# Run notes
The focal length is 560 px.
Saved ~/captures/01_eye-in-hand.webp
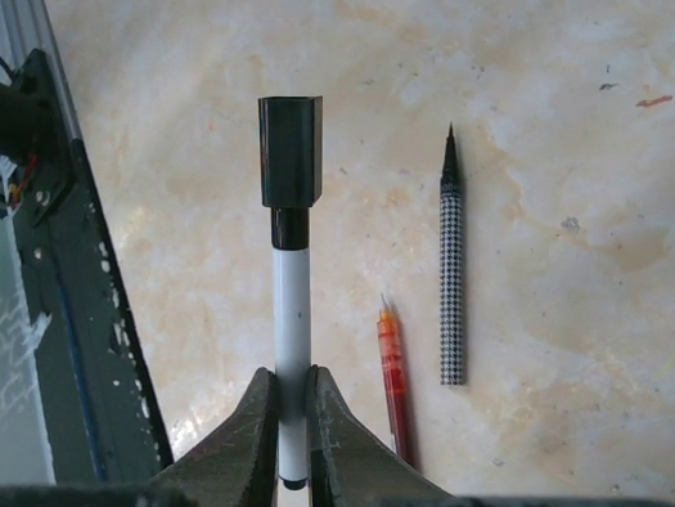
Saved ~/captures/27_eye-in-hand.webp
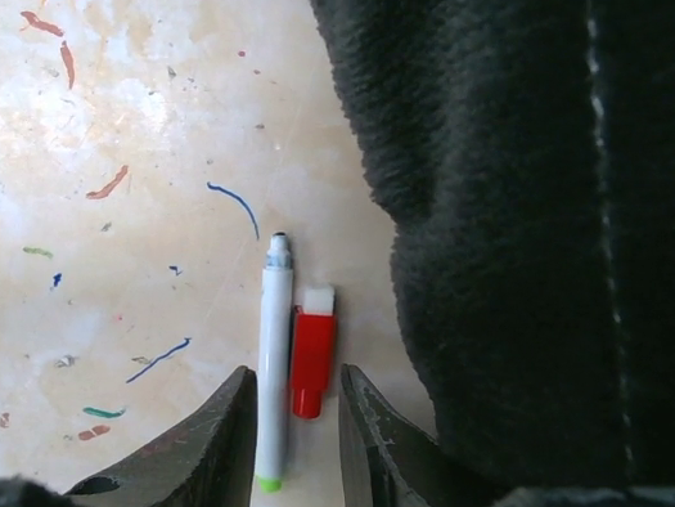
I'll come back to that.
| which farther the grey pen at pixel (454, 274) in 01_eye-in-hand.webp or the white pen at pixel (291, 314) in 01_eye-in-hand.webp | the grey pen |
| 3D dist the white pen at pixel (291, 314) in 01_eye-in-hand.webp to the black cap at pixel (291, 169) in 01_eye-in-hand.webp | 3.4 centimeters |
